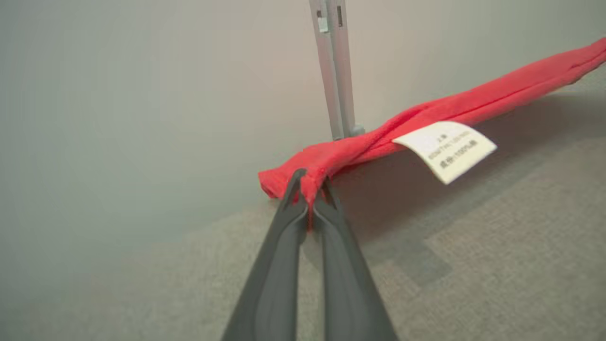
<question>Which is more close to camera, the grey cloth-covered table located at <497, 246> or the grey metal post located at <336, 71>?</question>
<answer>grey cloth-covered table</answer>
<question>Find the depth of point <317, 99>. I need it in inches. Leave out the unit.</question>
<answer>19.4</answer>
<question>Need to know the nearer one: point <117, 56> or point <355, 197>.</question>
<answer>point <355, 197></answer>
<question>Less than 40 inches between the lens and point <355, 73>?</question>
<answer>Yes.</answer>
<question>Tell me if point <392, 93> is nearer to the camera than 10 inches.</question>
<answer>No.</answer>
